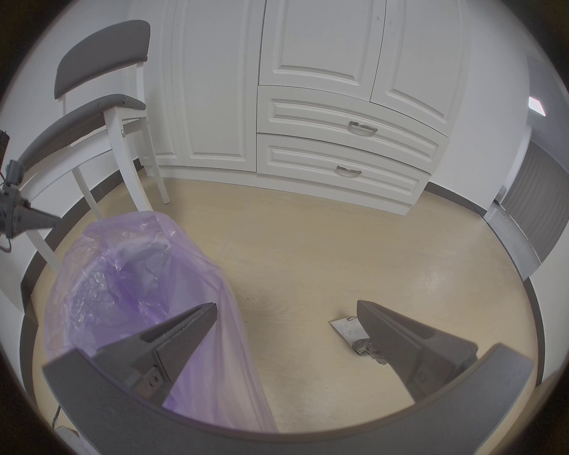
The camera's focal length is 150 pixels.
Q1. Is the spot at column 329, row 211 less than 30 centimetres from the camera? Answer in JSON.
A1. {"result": false}

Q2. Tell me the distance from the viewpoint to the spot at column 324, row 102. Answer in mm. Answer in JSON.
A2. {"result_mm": 433}

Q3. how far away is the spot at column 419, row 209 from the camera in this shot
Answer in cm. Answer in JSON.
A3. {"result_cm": 78.9}

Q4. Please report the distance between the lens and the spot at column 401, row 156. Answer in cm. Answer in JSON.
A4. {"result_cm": 49.8}

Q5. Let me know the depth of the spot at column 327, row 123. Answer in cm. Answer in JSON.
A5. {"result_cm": 48.3}

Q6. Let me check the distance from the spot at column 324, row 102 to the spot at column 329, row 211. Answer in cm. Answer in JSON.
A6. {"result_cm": 43.3}

